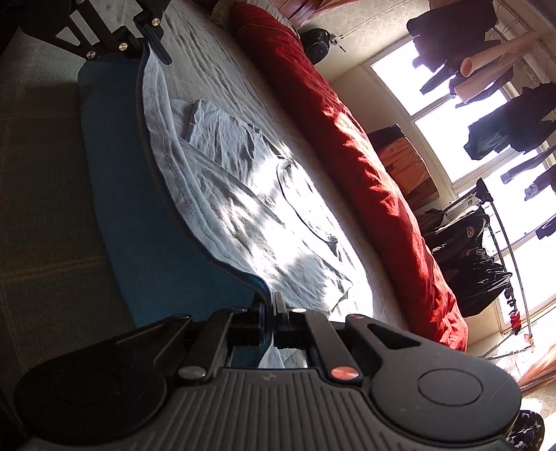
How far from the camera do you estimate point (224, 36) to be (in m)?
0.792

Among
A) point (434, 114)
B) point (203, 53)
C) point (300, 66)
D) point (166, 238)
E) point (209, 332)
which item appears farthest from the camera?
point (434, 114)

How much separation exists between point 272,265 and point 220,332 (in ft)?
0.762

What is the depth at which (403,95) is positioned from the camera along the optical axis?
81.09 inches

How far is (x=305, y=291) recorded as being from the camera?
33.4cm

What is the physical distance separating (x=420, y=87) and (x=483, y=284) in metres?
1.917

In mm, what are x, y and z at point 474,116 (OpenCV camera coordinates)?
(1907, -1142, 1634)

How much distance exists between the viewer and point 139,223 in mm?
156

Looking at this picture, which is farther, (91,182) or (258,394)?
(91,182)

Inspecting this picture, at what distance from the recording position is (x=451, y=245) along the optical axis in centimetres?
124.9

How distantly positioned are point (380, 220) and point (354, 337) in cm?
70.1

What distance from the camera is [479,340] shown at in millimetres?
1872

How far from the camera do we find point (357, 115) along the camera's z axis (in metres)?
2.298

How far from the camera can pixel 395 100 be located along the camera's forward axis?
6.884ft

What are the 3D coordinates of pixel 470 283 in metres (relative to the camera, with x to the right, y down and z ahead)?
(1.554, 0.345, 1.539)

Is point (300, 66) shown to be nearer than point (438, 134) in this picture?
Yes

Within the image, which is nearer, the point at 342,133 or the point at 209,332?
the point at 209,332

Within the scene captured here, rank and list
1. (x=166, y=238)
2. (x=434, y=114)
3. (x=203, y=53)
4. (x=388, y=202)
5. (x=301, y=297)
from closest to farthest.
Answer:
1. (x=166, y=238)
2. (x=301, y=297)
3. (x=203, y=53)
4. (x=388, y=202)
5. (x=434, y=114)

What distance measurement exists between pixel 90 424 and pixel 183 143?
12.17 inches

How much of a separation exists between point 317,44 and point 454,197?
1811 millimetres

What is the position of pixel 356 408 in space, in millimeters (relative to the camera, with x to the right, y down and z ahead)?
(19, 36, 44)

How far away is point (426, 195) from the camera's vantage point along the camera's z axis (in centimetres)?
164.4

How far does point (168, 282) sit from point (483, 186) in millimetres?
1971
